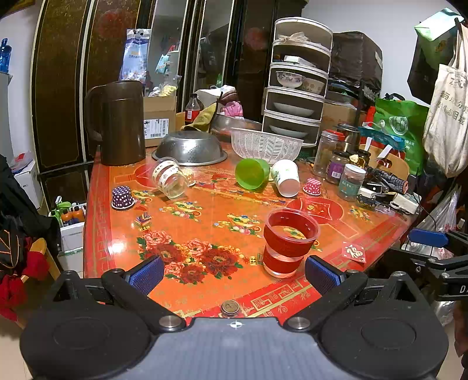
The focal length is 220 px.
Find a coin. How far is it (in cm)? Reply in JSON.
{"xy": [230, 306], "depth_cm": 23.3}
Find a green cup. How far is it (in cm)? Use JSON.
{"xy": [252, 172], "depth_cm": 49.8}
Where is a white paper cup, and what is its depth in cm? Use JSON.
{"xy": [286, 181], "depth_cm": 47.4}
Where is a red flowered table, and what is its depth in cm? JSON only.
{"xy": [204, 233], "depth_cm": 35.5}
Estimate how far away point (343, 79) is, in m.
0.960
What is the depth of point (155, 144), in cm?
76.2
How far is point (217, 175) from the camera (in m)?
0.575
